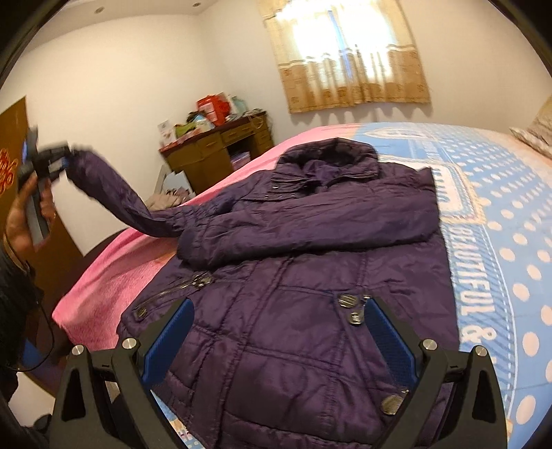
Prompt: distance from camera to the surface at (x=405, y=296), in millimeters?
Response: 173 mm

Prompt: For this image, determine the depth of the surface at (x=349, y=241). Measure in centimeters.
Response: 24.8 cm

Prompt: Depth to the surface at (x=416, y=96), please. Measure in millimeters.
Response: 1266 mm

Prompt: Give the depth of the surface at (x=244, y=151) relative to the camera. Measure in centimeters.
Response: 212.2 cm

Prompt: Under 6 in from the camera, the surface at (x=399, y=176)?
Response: No

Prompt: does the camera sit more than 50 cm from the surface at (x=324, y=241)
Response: No

